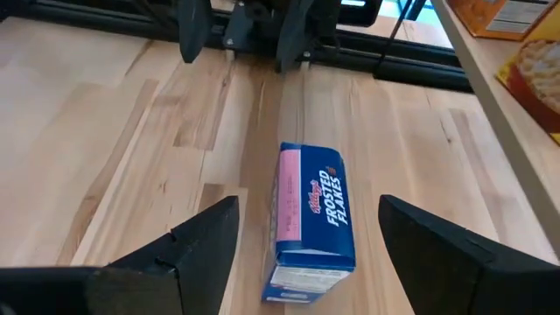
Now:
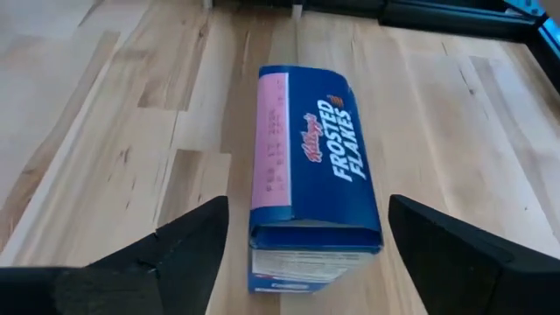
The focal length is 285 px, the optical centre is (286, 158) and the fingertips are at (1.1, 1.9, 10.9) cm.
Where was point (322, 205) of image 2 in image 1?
[320, 241]
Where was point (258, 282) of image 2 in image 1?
[272, 291]
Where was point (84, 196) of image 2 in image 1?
[132, 219]
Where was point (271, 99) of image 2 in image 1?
[289, 169]
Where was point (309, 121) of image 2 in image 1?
[313, 185]
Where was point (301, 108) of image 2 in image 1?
[308, 175]
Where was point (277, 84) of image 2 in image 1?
[293, 158]
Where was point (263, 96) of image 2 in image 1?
[284, 166]
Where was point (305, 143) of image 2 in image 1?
[310, 201]
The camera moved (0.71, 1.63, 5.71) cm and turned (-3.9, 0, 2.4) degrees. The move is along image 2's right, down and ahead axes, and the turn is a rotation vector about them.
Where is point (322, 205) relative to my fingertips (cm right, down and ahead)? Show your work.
Same point in image 1: (320, 241)
Lens distortion: small
Without the rotation = (320, 241) rotated by (3.9, 0, -2.4) degrees = (322, 219)
Parallax in y = 219 - 205 = 14 px
Pixels from centre = 219 - 158 = 61 px
Depth = (focal length * move down - pixels from centre * move ahead) / parallax = (285 * 1.63 - 61 * 5.71) / 14 = (464.55 - 348.31) / 14 = 116.24 / 14 = 8.3 cm
Right of the camera = (x - centre x) * depth / focal length = (322 - 286) * 8.3 / 285 = 1.0 cm
Down from the camera = (y - centre y) * depth / focal length = (205 - 158) * 8.3 / 285 = 1.4 cm
From the fingertips = (right, down, depth) - fingertips = (1.0, 1.4, 8.3) - (1.1, 1.9, 10.9) = (-0.1, -0.5, -2.6) cm
Between the fingers? maybe
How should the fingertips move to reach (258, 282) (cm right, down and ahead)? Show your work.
Same point in image 1: (272, 291)
Lens distortion: small
Without the rotation = (272, 291) rotated by (3.9, 0, -2.4) degrees = (277, 269)
Parallax in x = 277 - 258 = 19 px
Pixels from centre = 277 - 286 = -9 px
Depth = (focal length * move right - pixels from centre * move ahead) / parallax = (285 * 0.71 - (-9) * 5.71) / 19 = (202.35 - (-51.39)) / 19 = 253.74 / 19 = 13.4 cm
Right of the camera = (x - centre x) * depth / focal length = (258 - 286) * 13.4 / 285 = -1.3 cm
Down from the camera = (y - centre y) * depth / focal length = (282 - 158) * 13.4 / 285 = 5.8 cm
From the fingertips = (right, down, depth) - fingertips = (-1.3, 5.8, 13.4) - (1.1, 1.9, 10.9) = (-2.4, 3.9, 2.5) cm
Between the fingers? no
